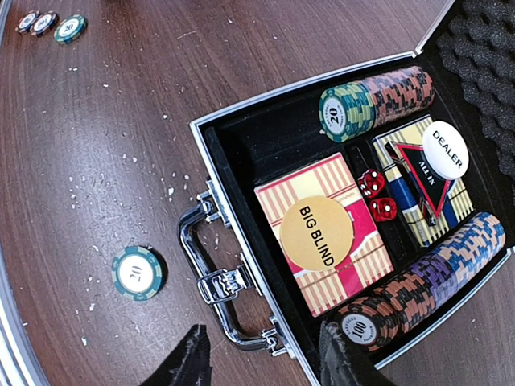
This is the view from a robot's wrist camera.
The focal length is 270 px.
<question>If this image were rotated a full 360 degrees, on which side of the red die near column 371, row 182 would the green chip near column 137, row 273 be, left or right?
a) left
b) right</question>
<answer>a</answer>
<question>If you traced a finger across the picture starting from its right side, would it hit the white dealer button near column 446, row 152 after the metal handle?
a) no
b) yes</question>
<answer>a</answer>
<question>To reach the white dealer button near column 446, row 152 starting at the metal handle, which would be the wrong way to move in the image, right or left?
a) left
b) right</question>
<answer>a</answer>
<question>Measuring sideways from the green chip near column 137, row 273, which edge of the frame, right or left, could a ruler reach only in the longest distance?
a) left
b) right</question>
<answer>b</answer>
